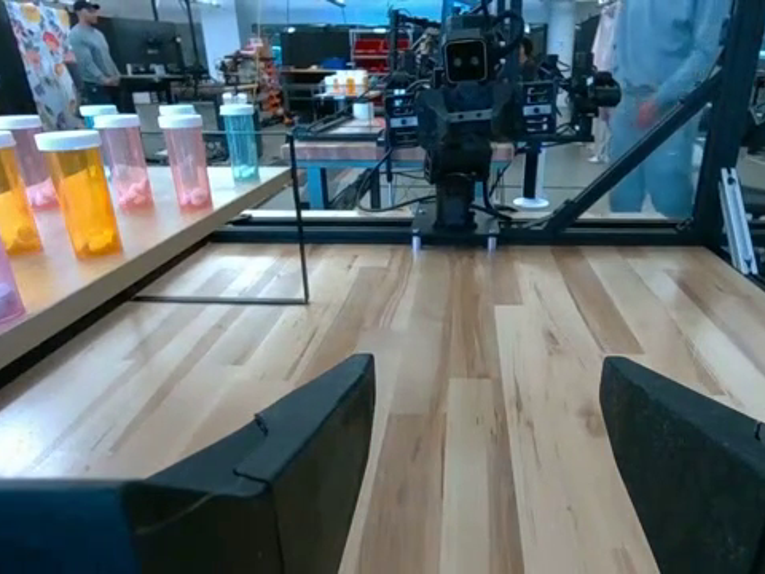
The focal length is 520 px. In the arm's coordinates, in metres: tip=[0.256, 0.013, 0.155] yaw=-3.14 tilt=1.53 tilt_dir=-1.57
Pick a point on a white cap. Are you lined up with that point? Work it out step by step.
White cap: pixel (74, 141)
Going straight down, the gripper lands: below the image
Offset right in the image ≈ -0.197 m
Offset up in the image ≈ 0.166 m
Image right, in the arm's axes = (cos(yaw), sin(yaw)) = (cos(-3.14), sin(-3.14)) = (-1.000, -0.002)
Image up, in the arm's axes = (-sin(yaw), cos(yaw)) = (0.002, -1.000)
Move = offset right × image right + offset up × image up = -0.197 × (-1.000, -0.002) + 0.166 × (0.002, -1.000) = (0.197, -0.166) m
New position = tip + move = (0.256, 0.013) + (0.197, -0.166) = (0.453, -0.153) m
Length of the move = √(0.197² + (-0.166)²) = 0.258 m
Lined up (within 0.02 m)? 0.258 ≥ 0.02, so no
